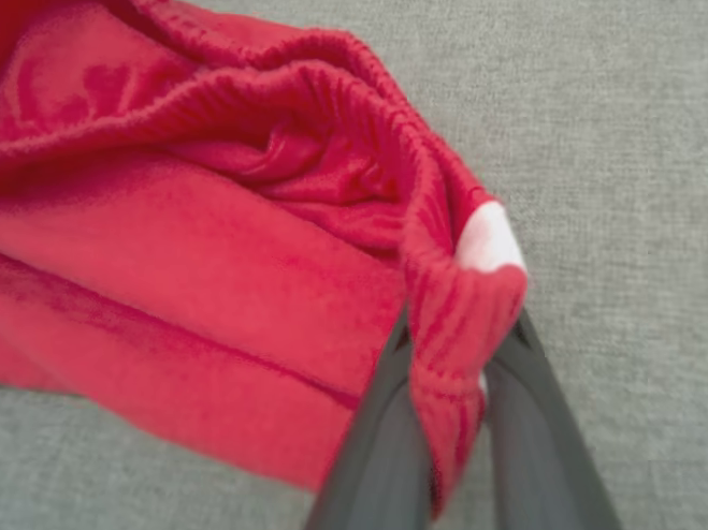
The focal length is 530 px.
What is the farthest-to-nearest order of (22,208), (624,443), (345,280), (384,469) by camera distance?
(22,208)
(345,280)
(624,443)
(384,469)

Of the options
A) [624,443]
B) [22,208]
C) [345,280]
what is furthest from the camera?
[22,208]

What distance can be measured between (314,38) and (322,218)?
4.3 centimetres

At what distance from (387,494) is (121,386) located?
0.279 feet

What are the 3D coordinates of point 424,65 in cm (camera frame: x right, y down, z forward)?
(2.1, -6.0, 15.5)

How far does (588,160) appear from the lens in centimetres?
12.3

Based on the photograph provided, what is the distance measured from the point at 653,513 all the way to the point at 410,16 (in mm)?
153

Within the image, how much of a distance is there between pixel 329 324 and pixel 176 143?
2.45 inches

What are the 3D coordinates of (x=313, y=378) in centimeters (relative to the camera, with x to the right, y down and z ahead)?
(-0.8, 2.3, 11.5)

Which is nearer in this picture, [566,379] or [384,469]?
[384,469]

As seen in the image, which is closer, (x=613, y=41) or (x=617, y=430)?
(x=617, y=430)

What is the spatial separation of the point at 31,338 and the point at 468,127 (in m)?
0.118

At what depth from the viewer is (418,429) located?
7.0 centimetres

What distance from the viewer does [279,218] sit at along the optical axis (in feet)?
0.427

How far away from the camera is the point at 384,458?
6.6 centimetres

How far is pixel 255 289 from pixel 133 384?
0.110ft

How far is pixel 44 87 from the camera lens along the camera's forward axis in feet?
0.489

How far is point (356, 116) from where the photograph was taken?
11.8 centimetres

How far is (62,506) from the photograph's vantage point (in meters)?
0.127

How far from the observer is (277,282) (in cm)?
12.4

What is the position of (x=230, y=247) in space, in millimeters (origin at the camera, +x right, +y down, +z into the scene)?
(-28, -4, 130)

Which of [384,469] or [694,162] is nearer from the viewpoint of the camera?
[384,469]

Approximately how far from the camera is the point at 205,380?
12.4cm
